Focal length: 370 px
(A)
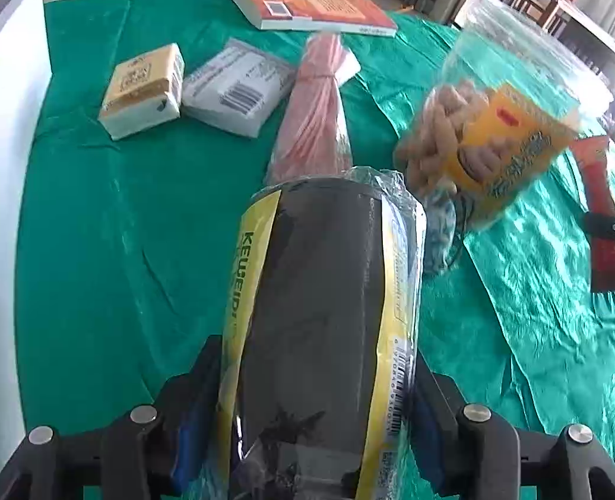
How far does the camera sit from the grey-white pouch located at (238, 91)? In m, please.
0.262 m.
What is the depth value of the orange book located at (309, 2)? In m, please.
0.402 m.
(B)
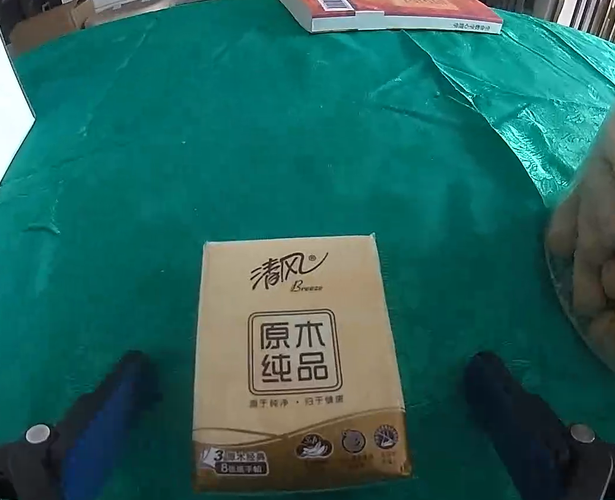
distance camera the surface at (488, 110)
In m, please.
0.203 m.
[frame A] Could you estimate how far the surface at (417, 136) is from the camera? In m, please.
0.256 m.
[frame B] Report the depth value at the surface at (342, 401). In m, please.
0.084 m.
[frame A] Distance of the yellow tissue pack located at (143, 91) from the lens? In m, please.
0.216 m.
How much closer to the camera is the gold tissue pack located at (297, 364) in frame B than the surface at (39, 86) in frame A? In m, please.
0.133 m.
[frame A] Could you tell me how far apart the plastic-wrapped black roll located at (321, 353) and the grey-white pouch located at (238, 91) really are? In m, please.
0.237 m.
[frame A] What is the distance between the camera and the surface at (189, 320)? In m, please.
0.182 m.
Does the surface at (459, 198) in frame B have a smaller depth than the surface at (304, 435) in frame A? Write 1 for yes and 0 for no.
0
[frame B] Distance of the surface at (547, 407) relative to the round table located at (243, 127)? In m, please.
0.183 m.
